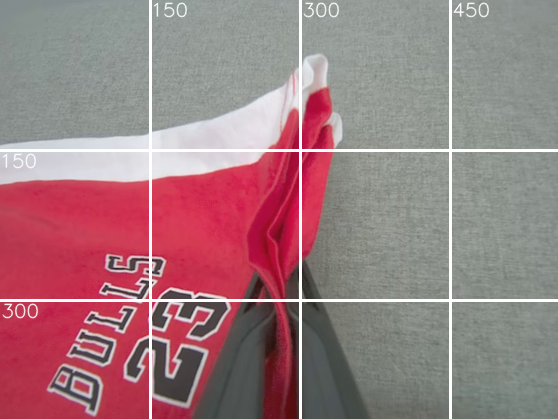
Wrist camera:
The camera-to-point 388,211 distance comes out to 138 millimeters.
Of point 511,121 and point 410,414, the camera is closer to point 410,414.
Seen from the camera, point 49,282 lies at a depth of 126 millimeters.
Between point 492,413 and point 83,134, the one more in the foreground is point 492,413.
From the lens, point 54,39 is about 249 millimeters away.
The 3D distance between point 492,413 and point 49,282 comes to 183 millimeters.
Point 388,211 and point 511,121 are 81 millimeters apart.
